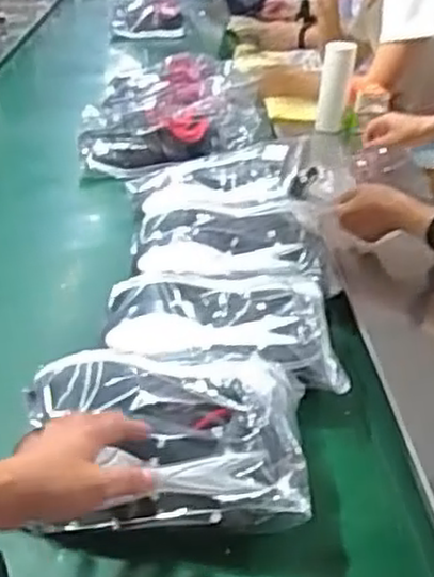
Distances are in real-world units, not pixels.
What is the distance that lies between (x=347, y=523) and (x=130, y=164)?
107.6 centimetres

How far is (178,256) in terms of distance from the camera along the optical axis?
1.15 metres

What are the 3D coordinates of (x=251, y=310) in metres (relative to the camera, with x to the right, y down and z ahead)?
(0.038, 0.028, 0.940)

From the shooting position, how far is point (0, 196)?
1.61 meters

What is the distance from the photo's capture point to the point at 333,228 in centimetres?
130.0

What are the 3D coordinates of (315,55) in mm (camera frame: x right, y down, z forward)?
(300, -725, 2782)

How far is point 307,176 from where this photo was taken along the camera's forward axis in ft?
4.81

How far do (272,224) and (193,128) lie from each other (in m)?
0.62

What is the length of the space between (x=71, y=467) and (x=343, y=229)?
0.84 metres

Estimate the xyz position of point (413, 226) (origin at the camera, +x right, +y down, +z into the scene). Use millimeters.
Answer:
(274, -81, 1200)

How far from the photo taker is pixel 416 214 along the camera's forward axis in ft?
3.93

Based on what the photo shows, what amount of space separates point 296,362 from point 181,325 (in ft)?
0.49

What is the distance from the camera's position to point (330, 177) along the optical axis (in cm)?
150.1

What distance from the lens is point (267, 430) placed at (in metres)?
0.69

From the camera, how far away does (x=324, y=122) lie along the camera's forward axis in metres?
2.00

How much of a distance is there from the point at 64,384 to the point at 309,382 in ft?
0.90

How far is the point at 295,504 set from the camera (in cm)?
65.4
